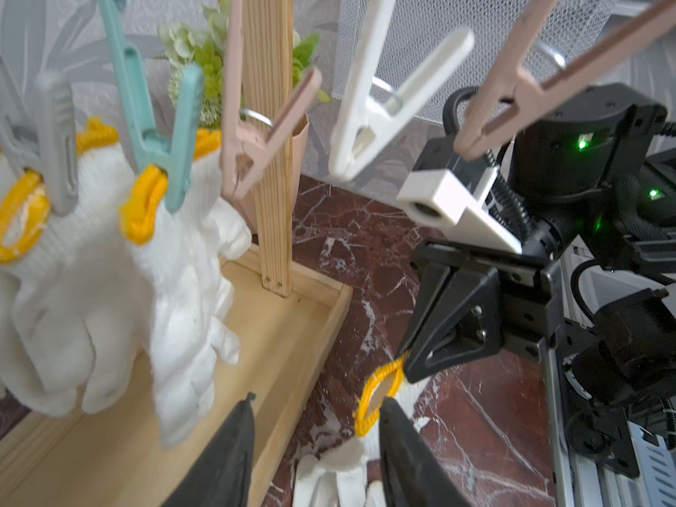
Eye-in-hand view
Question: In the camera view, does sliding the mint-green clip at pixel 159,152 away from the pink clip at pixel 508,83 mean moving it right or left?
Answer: left

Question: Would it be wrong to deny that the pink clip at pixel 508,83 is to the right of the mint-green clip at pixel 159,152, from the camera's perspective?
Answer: yes

